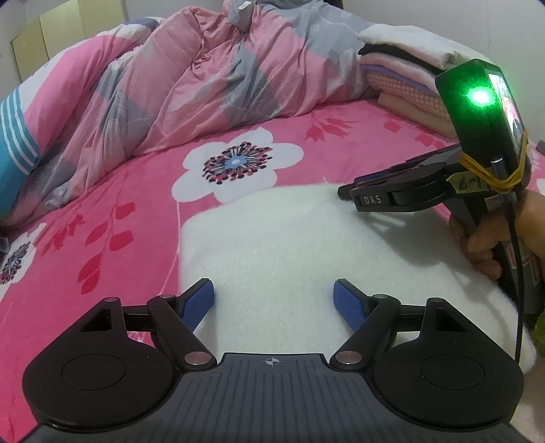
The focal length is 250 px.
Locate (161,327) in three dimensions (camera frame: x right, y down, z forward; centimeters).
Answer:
(-3.5, 3.2, 6.9)

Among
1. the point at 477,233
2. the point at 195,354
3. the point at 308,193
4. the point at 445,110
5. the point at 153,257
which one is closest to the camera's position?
the point at 195,354

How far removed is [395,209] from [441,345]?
109mm

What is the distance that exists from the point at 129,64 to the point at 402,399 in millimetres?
691

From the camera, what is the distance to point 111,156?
1.578ft

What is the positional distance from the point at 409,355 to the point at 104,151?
0.612 metres

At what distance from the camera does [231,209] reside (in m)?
0.241

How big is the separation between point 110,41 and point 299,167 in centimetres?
61.0

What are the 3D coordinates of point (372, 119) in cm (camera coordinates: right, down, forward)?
(20.7, -22.4, 48.2)

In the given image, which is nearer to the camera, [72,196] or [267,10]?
[72,196]

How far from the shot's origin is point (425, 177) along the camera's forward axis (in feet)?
0.418

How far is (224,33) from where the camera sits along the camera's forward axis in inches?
21.50

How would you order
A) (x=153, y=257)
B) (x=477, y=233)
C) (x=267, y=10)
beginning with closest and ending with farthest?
1. (x=477, y=233)
2. (x=153, y=257)
3. (x=267, y=10)

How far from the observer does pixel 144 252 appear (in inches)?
11.43

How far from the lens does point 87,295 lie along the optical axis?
245mm

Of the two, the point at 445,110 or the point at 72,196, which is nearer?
the point at 445,110

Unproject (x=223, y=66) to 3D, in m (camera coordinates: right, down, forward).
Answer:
(-0.124, -0.382, 0.524)

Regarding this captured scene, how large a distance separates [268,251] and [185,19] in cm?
68.7

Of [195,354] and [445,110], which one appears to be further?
[445,110]

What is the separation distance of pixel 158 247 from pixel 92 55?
0.558 m

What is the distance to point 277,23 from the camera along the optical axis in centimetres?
50.7

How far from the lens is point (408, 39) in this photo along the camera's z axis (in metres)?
0.343

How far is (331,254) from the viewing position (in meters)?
0.168
